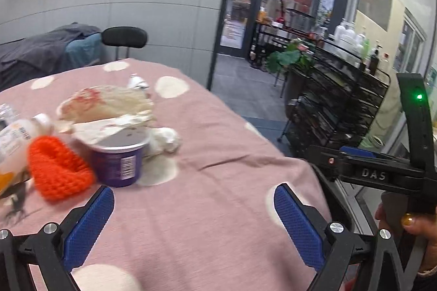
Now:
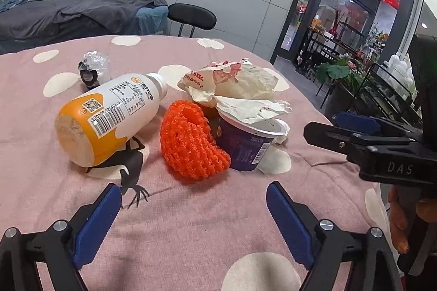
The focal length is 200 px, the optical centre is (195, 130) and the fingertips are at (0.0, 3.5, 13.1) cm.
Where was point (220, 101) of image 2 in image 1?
[75, 128]
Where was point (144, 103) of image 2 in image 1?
[21, 143]
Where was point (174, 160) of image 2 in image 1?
[36, 186]
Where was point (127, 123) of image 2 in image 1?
[9, 162]
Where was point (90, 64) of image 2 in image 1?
[1, 116]
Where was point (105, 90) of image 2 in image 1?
out of view
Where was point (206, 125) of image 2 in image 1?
[65, 153]
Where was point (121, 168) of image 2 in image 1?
[12, 197]
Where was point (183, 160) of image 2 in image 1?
[36, 185]
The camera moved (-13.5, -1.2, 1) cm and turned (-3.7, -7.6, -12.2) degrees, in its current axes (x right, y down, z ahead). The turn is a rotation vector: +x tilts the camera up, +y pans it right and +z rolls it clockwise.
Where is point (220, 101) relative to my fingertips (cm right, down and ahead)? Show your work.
Same point in image 1: (75, 128)
Lens distortion: too large to triangulate
Depth by eye ≈ 21.1 cm
Right of the camera = (x − centre x) × depth ÷ focal length = (220 − 195) × 21.1 ÷ 200 = 2.6 cm
Down from the camera = (y − centre y) × depth ÷ focal length = (101 − 130) × 21.1 ÷ 200 = -3.1 cm
Offset = (right, down, depth) − fingertips = (2.6, -3.1, 21.1) − (0.0, 3.5, 13.1) = (2.6, -6.6, 8.0) cm
Between the fingers? no
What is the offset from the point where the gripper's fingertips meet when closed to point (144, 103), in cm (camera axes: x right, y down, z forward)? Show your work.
Same point in image 1: (21, 143)
Lens distortion: too large to triangulate
Depth by eye ≈ 18.8 cm
Right of the camera = (x − centre x) × depth ÷ focal length = (144 − 195) × 18.8 ÷ 200 = -4.8 cm
Down from the camera = (y − centre y) × depth ÷ focal length = (103 − 130) × 18.8 ÷ 200 = -2.5 cm
Offset = (right, down, depth) − fingertips = (-4.8, -2.5, 18.8) − (0.0, 3.5, 13.1) = (-4.8, -6.0, 5.7) cm
Between the fingers? no
